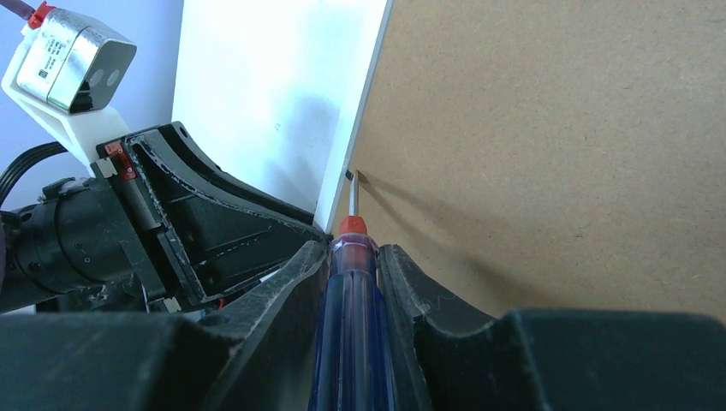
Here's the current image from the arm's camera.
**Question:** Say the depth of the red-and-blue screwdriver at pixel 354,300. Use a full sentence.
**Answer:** The camera's distance to the red-and-blue screwdriver at pixel 354,300 comes out to 11.0 cm.

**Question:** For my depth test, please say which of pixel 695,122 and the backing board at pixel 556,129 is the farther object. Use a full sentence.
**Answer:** Checking pixel 695,122 against the backing board at pixel 556,129, the farther from the camera turns out to be the backing board at pixel 556,129.

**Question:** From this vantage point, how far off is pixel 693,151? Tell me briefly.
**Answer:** The camera's distance to pixel 693,151 comes out to 10.9 cm.

